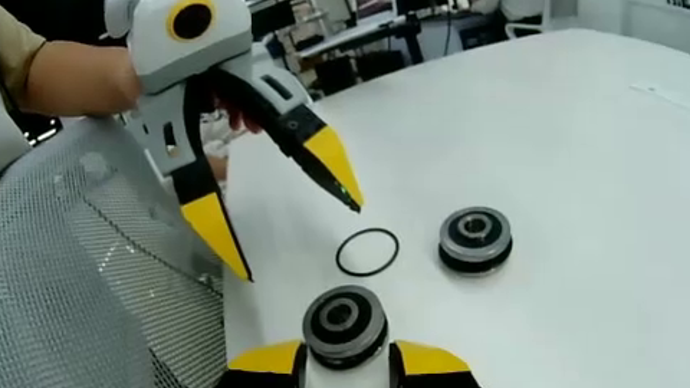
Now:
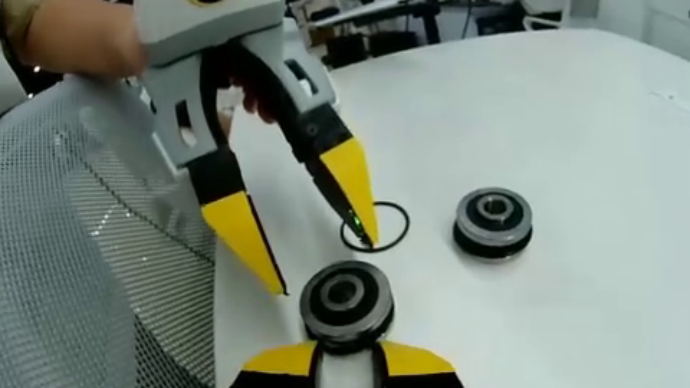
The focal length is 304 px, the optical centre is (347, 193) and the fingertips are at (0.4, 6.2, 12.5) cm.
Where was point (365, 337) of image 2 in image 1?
[363, 352]
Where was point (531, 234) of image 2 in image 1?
[511, 247]
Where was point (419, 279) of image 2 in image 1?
[409, 296]
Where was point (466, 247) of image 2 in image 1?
[451, 265]
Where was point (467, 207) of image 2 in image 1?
[449, 228]
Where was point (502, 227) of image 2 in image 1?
[483, 243]
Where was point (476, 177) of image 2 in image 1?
[458, 196]
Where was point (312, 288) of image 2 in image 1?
[313, 312]
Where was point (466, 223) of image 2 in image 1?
[449, 243]
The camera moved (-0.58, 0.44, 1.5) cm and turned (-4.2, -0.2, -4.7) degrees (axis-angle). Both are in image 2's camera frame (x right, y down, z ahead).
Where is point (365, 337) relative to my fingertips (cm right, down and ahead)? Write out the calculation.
In image 1: (363, 352)
Lens distortion: too large to triangulate
Depth by eye ≈ 11.4 cm
Right of the camera ≈ 0.7 cm
Down from the camera ≈ 5.9 cm
Offset = (right, down, depth) − fingertips = (0.7, 5.9, 11.4) − (0.4, 6.2, 12.5) = (0.3, -0.3, -1.1) cm
Would the fingertips close on that exact spot? yes
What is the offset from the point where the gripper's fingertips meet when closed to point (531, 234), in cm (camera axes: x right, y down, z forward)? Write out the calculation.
In image 1: (511, 247)
Lens distortion: too large to triangulate
Depth by eye ≈ 13.5 cm
Right of the camera ≈ 9.5 cm
Down from the camera ≈ 2.1 cm
Offset = (right, down, depth) − fingertips = (9.5, 2.1, 13.5) − (0.4, 6.2, 12.5) = (9.1, -4.1, 1.0) cm
Would the fingertips close on that exact spot? no
